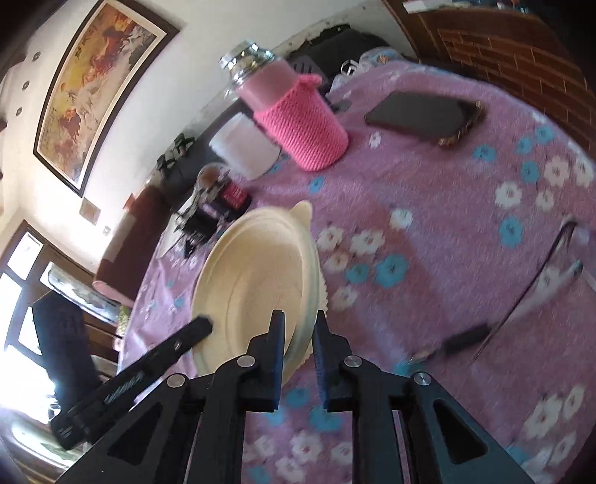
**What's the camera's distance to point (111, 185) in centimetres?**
Point (111, 185) sits 157.3 cm from the camera.

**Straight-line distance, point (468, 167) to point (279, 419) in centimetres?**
From point (468, 167) to point (279, 419) it is 24.9 cm.

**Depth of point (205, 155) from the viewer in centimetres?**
Seen from the camera, point (205, 155) lies at a depth of 130.8 cm.

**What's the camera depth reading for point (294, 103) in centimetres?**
From the lens, point (294, 103) is about 19.9 cm away.

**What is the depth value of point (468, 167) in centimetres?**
Point (468, 167) appears at a camera distance of 13.8 cm.

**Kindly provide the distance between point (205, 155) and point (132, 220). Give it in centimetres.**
Going straight from point (205, 155) to point (132, 220) covers 72.5 cm.

